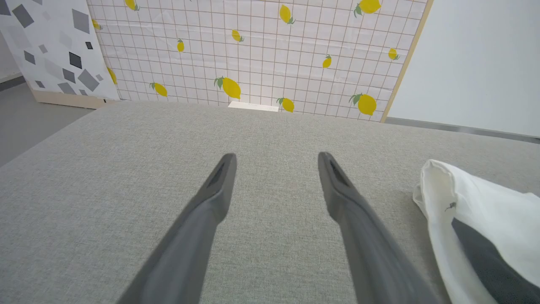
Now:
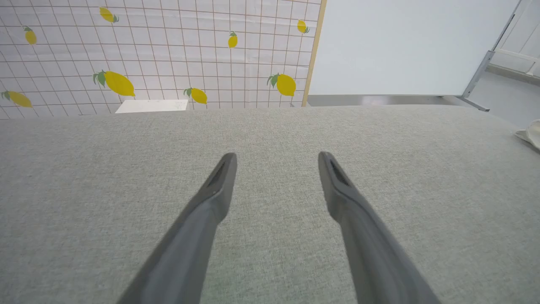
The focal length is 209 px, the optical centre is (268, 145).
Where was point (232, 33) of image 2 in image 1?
[328, 56]
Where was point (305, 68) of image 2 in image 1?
[389, 91]
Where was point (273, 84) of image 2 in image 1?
[354, 102]
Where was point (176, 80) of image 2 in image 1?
[274, 90]
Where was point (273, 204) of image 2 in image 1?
[383, 180]
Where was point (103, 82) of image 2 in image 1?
[220, 85]
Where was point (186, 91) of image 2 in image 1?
[279, 100]
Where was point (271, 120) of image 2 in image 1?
[372, 130]
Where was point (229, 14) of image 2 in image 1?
[329, 40]
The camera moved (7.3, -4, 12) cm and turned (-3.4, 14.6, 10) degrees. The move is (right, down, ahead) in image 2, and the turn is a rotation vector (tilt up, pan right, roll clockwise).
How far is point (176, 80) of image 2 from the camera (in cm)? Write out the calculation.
Match in image 1: (274, 90)
Lens distortion: small
With the camera's turn undone = (274, 90) rotated by (3.4, -14.6, -10) degrees = (208, 79)
Parallax in x = 208 - 176 = 32 px
Pixels from centre = 208 - 268 = -60 px
Depth = (focal length × move right - pixels from centre × move ahead) / parallax = (209 × 7.3 - (-60) × 12) / 32 = (1525.7 - (-720)) / 32 = 2245.7 / 32 = 70.2 cm
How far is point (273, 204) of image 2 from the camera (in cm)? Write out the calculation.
Match in image 1: (383, 180)
Lens distortion: small
With the camera's turn undone = (383, 180) rotated by (3.4, -14.6, -10) degrees = (323, 151)
Parallax in y = 151 - 204 = -53 px
Pixels from centre = 151 - 145 = 6 px
Depth = (focal length × move down - pixels from centre × move ahead) / parallax = (209 × (-4) - 6 × 12) / (-53) = (-836 - 72) / (-53) = -908 / (-53) = 17.1 cm
